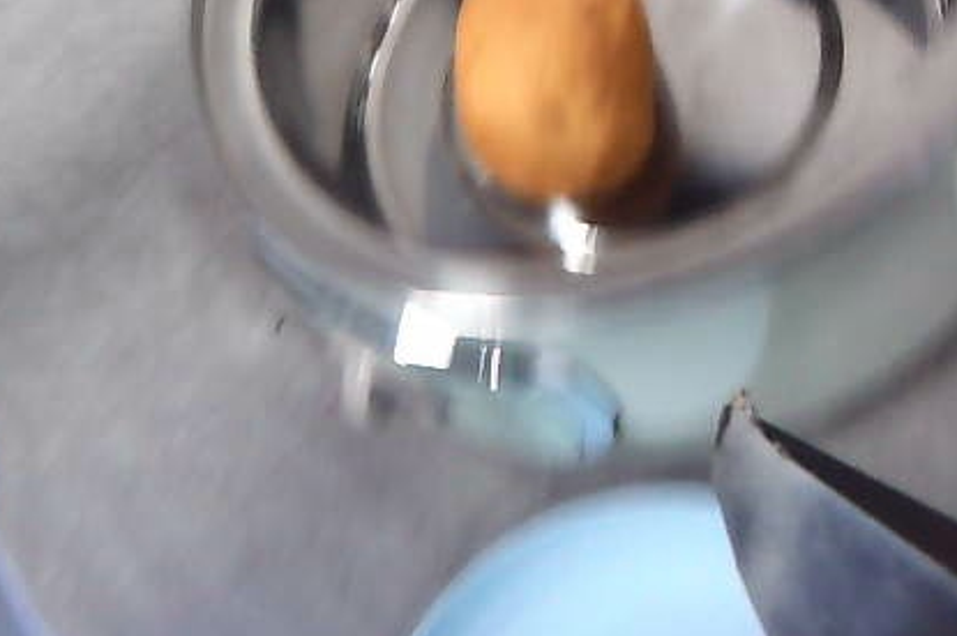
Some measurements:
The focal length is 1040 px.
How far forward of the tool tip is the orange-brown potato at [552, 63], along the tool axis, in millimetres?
Still 184 millimetres.

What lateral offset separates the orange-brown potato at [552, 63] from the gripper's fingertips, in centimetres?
5.7 centimetres to the right, approximately.

